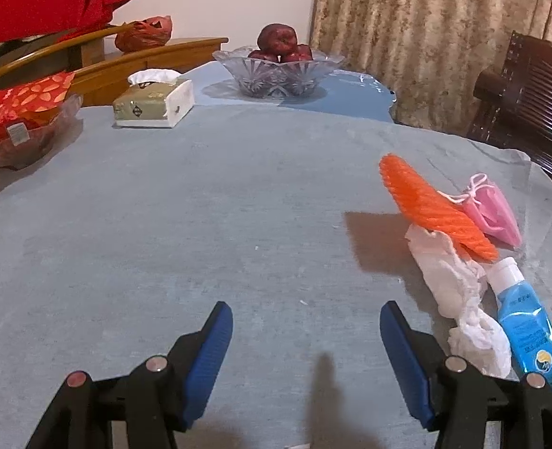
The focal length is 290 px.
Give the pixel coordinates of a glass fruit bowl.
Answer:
(279, 76)

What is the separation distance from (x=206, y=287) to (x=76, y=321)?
0.10 metres

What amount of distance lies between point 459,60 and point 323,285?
2.14 m

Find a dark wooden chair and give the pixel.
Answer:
(547, 109)

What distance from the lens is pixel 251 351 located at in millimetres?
159

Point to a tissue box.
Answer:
[155,105]

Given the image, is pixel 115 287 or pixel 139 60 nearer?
pixel 115 287

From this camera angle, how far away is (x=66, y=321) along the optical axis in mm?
162

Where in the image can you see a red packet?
[19,124]

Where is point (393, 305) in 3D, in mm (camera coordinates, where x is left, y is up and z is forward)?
(-47, -33, 108)

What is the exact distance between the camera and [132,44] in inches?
38.01

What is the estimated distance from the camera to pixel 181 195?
0.28 m

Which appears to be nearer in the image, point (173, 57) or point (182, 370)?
point (182, 370)

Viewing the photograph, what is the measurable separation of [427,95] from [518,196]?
1914 millimetres

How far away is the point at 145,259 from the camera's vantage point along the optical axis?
212 millimetres

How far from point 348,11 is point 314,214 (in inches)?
92.96

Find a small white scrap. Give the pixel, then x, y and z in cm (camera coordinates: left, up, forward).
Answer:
[298, 448], at (-0.8, -11.1, 11.5)

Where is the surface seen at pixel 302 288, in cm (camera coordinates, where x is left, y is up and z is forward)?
(-1.8, -4.3, 19.5)

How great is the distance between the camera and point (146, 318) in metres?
0.17

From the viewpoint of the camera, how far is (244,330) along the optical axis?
0.558 ft

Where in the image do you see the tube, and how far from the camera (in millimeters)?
(528,329), 138 millimeters

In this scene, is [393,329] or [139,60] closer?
[393,329]

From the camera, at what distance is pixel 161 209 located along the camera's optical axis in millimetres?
259
